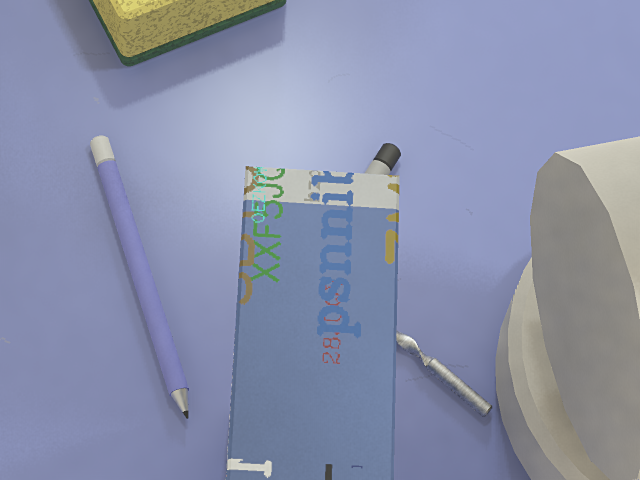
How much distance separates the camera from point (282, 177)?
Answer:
About 45.0 cm
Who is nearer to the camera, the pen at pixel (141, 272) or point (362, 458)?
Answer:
Point (362, 458)
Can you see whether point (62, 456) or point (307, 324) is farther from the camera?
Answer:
Point (62, 456)
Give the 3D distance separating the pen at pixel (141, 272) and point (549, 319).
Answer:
About 14.7 cm
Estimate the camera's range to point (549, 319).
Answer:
About 58.0 cm
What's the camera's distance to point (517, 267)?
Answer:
About 64.8 cm
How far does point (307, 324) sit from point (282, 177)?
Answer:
About 4.0 cm
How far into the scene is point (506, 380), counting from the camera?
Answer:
About 60.5 cm
